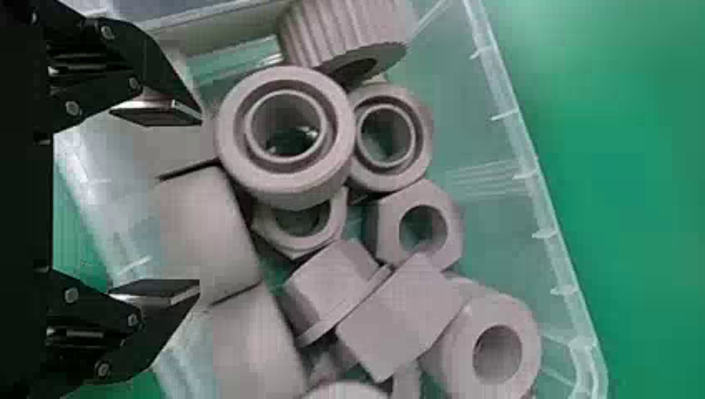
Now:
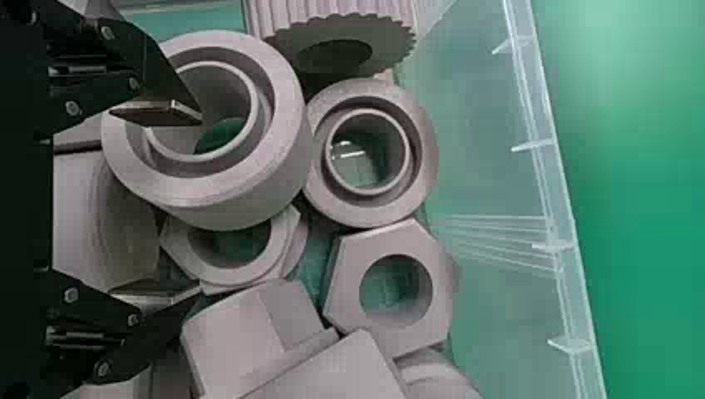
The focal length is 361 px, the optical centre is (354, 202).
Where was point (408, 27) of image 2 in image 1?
[405, 44]
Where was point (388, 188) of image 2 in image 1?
[404, 159]
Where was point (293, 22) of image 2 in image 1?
[335, 55]
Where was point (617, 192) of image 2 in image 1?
[557, 134]
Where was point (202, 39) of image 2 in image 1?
[272, 74]
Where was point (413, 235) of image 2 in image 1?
[427, 189]
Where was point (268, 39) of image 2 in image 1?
[316, 68]
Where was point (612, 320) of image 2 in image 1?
[567, 229]
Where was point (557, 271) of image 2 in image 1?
[530, 190]
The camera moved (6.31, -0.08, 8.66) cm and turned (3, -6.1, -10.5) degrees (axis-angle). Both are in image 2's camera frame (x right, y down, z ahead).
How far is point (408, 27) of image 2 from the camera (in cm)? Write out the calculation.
Match in image 1: (405, 44)
Lens distortion: small
Without the rotation = (405, 44) rotated by (-3, 6.1, 10.5) degrees = (470, 78)
Shift in x = 470 - 408 = 62 px
Pixels from centre = 470 - 354 = 116 px
Depth = (focal length · move right - pixels from centre · move ahead) / shift = (361 · 6.31 - 116 · 8.66) / 62 = (2277.91 - 1004.56) / 62 = 1273.35 / 62 = 20.5 cm
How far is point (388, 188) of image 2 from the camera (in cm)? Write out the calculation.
Match in image 1: (404, 159)
Lens distortion: small
Without the rotation = (404, 159) rotated by (-3, 6.1, 10.5) degrees = (449, 191)
Shift in x = 449 - 388 = 61 px
Pixels from centre = 449 - 354 = 95 px
Depth = (focal length · move right - pixels from centre · move ahead) / shift = (361 · 6.31 - 95 · 8.66) / 61 = (2277.91 - 822.7) / 61 = 1455.21 / 61 = 23.9 cm
